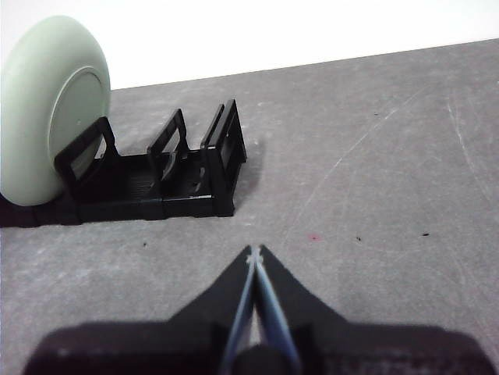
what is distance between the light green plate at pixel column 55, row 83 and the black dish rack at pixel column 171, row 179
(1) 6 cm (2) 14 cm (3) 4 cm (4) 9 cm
2
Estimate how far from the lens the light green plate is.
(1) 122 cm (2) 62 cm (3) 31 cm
3
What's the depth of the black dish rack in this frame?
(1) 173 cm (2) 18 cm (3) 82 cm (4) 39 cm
4
